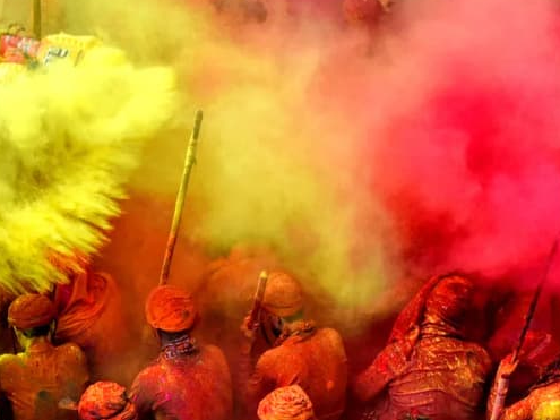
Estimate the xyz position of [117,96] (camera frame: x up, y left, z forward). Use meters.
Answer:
(0.67, 0.96, 7.90)

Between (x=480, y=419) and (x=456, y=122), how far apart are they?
2.39 m

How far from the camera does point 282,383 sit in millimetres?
7060

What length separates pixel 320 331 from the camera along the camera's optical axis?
7.29m

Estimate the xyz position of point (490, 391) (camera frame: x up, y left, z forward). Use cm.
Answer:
(-95, -109, 736)

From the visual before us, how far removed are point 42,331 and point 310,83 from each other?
3010mm

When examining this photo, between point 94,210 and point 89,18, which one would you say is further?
point 89,18

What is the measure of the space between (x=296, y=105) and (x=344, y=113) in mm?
317

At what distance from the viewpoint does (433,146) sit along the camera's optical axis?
29.0ft

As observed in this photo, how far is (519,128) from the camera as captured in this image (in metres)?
9.08

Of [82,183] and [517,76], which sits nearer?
[82,183]

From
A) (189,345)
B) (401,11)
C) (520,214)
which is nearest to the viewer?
(189,345)

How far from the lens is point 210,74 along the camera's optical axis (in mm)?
9082

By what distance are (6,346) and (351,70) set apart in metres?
3.21

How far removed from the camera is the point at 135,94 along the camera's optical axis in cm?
797

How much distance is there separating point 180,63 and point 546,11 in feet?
10.0

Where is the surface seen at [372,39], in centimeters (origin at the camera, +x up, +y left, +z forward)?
(120, -64, 951)

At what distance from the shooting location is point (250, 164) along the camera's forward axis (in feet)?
28.2

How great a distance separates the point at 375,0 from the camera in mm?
9484

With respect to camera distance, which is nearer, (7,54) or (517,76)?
(7,54)

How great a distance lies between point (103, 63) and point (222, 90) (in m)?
1.23

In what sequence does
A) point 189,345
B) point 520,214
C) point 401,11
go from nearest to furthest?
point 189,345, point 520,214, point 401,11

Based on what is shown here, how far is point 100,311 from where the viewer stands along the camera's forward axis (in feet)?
24.1
